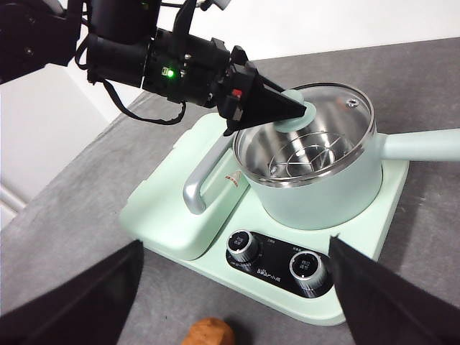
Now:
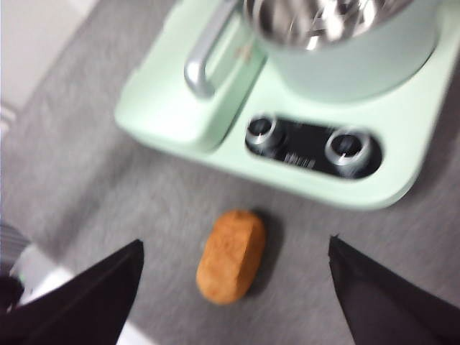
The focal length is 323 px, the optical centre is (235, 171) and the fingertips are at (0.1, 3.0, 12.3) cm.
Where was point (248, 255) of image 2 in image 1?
out of view
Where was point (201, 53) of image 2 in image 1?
[199, 176]
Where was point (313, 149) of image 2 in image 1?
[279, 265]
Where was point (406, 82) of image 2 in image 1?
[355, 218]
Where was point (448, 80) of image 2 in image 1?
[388, 219]
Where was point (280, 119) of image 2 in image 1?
[256, 237]
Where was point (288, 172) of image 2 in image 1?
[259, 283]
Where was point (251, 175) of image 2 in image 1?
[229, 283]
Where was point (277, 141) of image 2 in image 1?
[252, 256]
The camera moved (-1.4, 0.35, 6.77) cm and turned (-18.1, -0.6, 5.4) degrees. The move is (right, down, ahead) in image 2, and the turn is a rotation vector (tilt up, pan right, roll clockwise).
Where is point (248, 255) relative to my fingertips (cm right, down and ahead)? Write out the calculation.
Match in image 1: out of view, so can't triangulate
Depth ≈ 30.6 cm
Right of the camera = (x - centre x) · depth / focal length = (248 - 235) · 30.6 / 323 = 1.2 cm
Down from the camera = (y - centre y) · depth / focal length = (255 - 171) · 30.6 / 323 = 8.0 cm
From the fingertips = (right, down, depth) - fingertips = (1.2, 8.0, 30.6) - (0.1, 3.0, 12.3) = (1.1, 5.0, 18.3) cm
Between the fingers? no
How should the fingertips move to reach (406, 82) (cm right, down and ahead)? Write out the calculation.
Match in image 1: (355, 218)
Lens distortion: small
With the camera's turn undone = (355, 218) rotated by (18.1, 0.6, -5.4) degrees = (359, 103)
Parallax in x = 359 - 406 = -47 px
Pixels from centre = 359 - 235 = 124 px
Depth = (focal length · move right - pixels from centre · move ahead) / parallax = (323 · (-1.4) - 124 · 6.77) / (-47) = (-452.2 - 839.48) / (-47) = -1291.68 / (-47) = 27.5 cm
Right of the camera ≈ 14.4 cm
Down from the camera ≈ -7.5 cm
From the fingertips = (right, down, depth) - fingertips = (14.4, -7.5, 27.5) - (0.1, 3.0, 12.3) = (14.3, -10.5, 15.2) cm
Between the fingers? no
